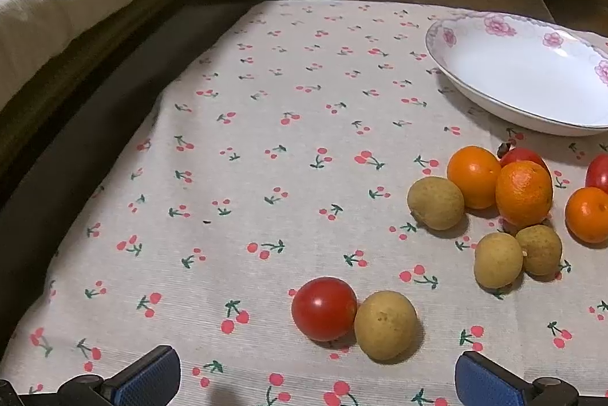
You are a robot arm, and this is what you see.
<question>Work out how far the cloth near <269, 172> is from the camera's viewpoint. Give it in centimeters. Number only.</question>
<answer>26.4</answer>
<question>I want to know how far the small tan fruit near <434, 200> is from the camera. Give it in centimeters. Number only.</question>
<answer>21.7</answer>
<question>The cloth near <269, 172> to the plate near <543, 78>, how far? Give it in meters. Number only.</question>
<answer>0.255</answer>
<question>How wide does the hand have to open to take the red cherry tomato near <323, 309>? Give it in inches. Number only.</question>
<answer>1.1</answer>
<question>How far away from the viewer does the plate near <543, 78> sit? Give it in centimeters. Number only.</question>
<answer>31.7</answer>
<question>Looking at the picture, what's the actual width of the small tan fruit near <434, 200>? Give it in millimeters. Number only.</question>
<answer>30</answer>
